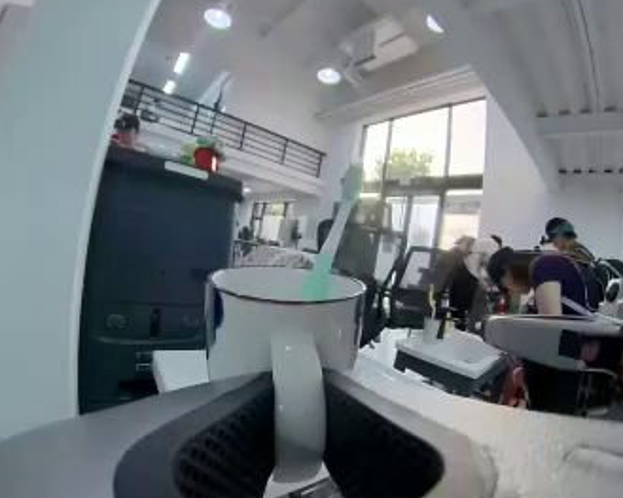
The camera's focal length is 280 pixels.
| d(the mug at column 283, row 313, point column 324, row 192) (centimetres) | 740.1 |
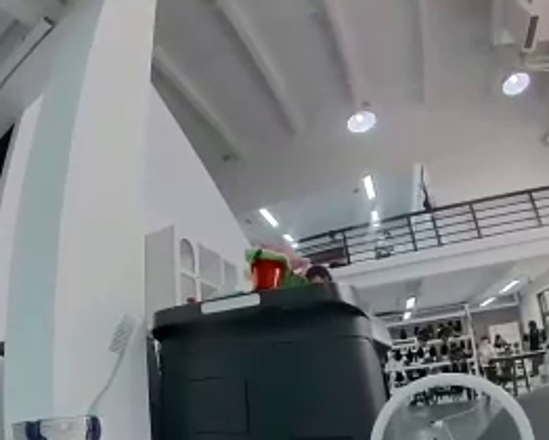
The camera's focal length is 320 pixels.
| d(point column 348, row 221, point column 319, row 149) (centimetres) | 146.9 |
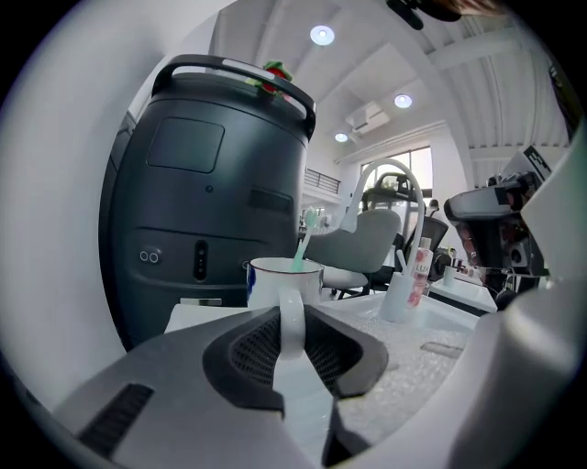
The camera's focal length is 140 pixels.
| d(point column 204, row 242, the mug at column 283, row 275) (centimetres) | 24.0 |
